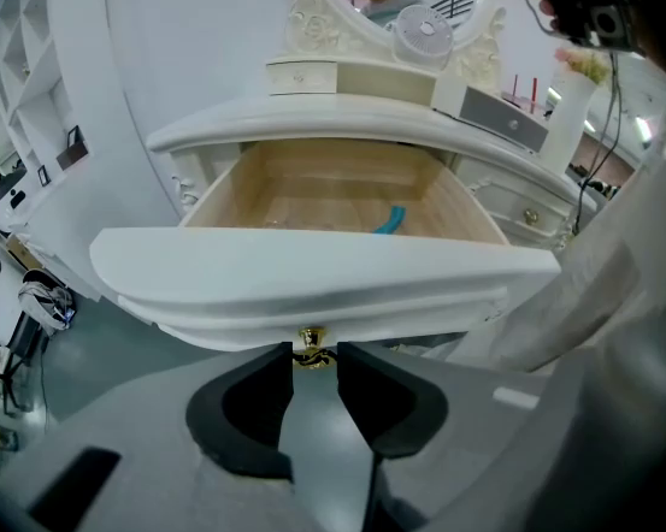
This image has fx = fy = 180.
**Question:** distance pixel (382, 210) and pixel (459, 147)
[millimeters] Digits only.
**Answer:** 144

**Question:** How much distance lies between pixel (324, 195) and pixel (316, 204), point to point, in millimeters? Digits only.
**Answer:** 25

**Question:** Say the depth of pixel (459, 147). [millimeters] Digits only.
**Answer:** 193

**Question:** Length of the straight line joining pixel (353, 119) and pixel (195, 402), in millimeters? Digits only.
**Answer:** 260

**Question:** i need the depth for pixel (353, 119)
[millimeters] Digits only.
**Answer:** 174

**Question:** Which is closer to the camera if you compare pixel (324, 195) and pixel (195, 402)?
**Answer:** pixel (195, 402)

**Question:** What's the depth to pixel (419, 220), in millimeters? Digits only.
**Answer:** 269

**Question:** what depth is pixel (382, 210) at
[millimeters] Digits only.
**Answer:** 278

